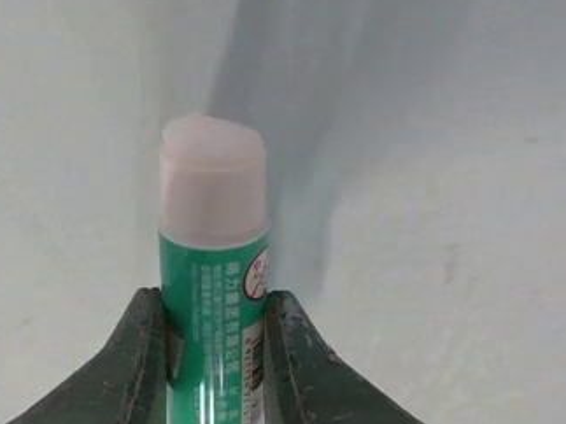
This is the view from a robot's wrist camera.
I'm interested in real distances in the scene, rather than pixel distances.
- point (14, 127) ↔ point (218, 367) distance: 73 millimetres.
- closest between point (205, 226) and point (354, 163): Point (205, 226).
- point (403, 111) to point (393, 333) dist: 52 millimetres.
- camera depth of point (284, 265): 166 millimetres.
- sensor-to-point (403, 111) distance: 146 millimetres.
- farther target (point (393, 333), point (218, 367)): Point (393, 333).
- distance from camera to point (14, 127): 162 millimetres.
